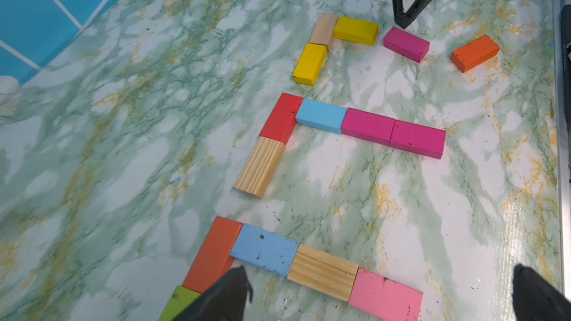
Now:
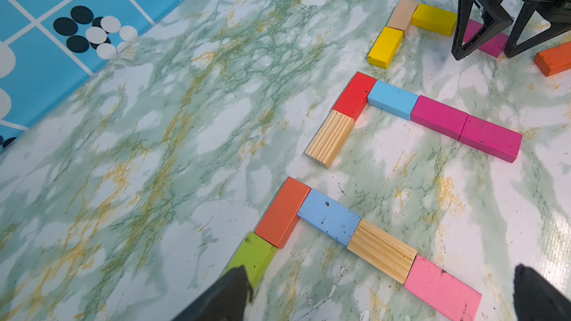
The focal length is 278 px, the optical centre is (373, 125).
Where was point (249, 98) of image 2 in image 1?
[165, 138]
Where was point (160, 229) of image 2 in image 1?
[66, 308]
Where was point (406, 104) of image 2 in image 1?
[336, 119]
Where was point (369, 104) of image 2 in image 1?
[298, 124]
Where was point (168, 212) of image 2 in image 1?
[75, 286]
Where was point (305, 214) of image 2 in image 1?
[238, 252]
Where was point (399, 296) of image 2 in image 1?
[346, 313]
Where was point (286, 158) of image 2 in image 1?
[214, 196]
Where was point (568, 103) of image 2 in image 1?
[484, 95]
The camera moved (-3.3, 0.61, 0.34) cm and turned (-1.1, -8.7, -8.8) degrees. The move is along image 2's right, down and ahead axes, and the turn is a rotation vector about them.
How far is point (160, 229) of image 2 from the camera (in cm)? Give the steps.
In image 1: (66, 308)
Lens distortion: small, but non-square pixels can throw off triangulation
Depth ~ 29.7 cm
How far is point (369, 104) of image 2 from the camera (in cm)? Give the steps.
In image 1: (298, 124)
Lens distortion: small
With the camera's turn undone = (298, 124) rotated by (1.1, 8.7, 8.8) degrees = (343, 111)
Parallax in x = 343 - 369 = -26 px
Pixels from centre = 343 - 373 = -30 px
Depth = (focal length * move right - pixels from centre * move ahead) / parallax = (278 * (-3.3) - (-30) * 0.34) / (-26) = (-917.4 - (-10.2)) / (-26) = -907.2 / (-26) = 34.9 cm
